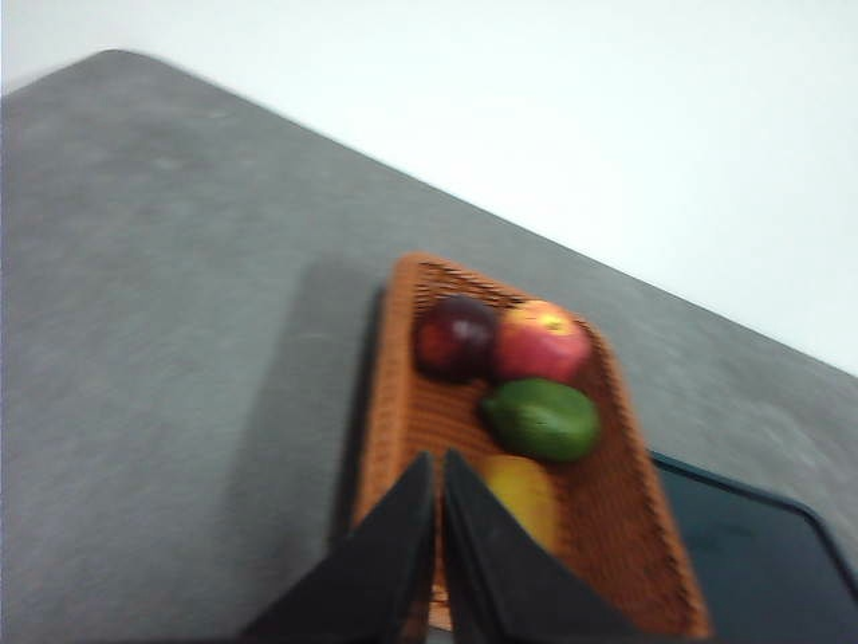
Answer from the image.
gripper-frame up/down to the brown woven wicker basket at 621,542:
19 cm down
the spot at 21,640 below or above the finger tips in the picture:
below
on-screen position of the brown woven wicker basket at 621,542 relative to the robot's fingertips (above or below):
below
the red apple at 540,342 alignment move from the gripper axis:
7 cm right and 10 cm down
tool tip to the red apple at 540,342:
33 cm
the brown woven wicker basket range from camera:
37 cm
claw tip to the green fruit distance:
29 cm
